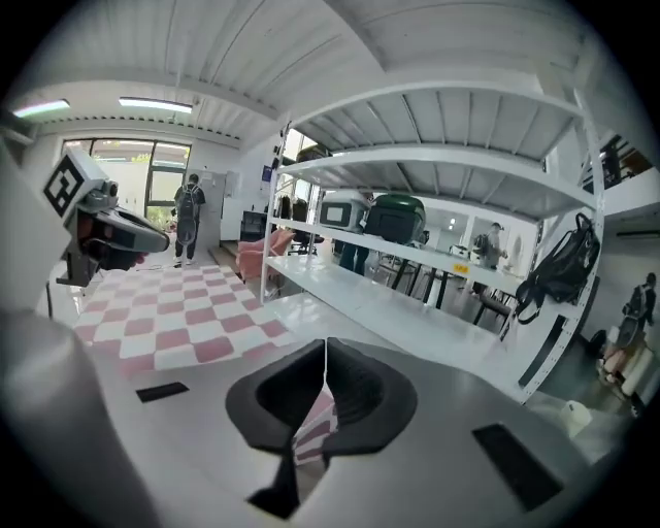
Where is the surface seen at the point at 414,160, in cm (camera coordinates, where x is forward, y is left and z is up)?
(55.7, -36.9, 42.8)

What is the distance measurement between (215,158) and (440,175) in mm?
4495

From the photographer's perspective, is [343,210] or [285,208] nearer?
[343,210]

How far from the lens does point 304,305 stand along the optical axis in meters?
1.604

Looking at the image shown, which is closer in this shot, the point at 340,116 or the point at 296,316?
the point at 340,116

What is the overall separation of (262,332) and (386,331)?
0.582 m

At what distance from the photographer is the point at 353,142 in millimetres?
1247

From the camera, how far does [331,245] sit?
4.110 meters

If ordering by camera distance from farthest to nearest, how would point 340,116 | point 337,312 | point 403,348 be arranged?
point 337,312, point 340,116, point 403,348

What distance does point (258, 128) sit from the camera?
2.496 meters

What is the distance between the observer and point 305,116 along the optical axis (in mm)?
942

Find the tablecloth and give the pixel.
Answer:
(315, 428)

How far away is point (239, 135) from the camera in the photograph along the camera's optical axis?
9.464ft

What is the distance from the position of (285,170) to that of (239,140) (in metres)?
3.565

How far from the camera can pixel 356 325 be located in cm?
141.1

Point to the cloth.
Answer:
(165, 309)

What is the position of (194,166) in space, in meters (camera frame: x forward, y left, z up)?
(2.617, 3.104, 2.156)

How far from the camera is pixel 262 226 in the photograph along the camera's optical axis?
4.347m

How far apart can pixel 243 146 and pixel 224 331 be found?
14.874ft
